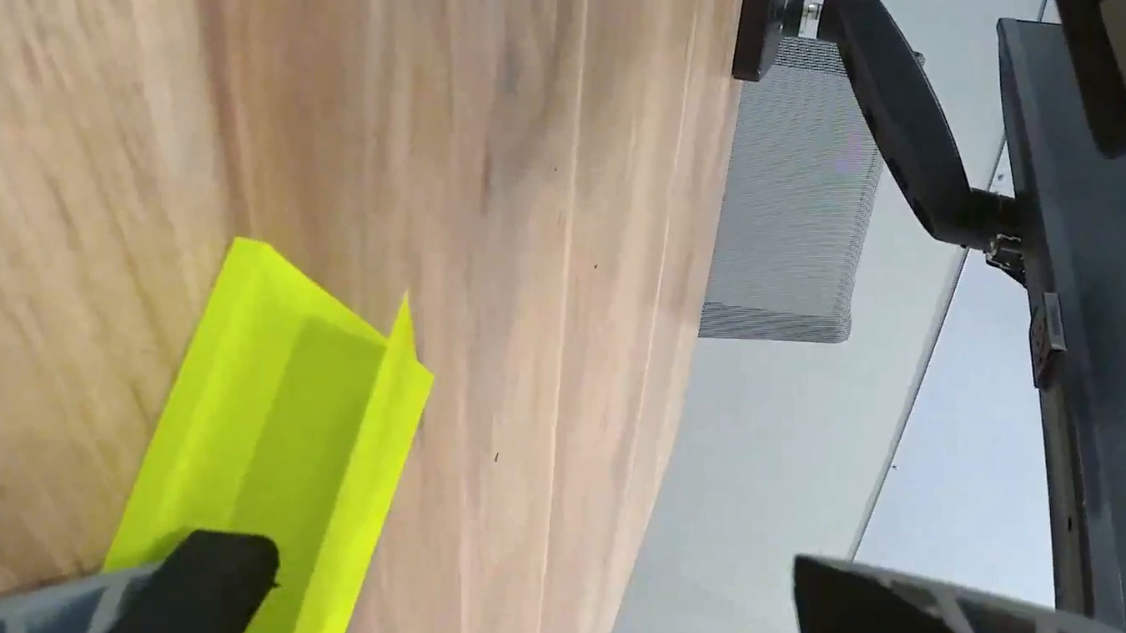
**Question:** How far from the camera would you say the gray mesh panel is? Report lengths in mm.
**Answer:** roughly 1130 mm

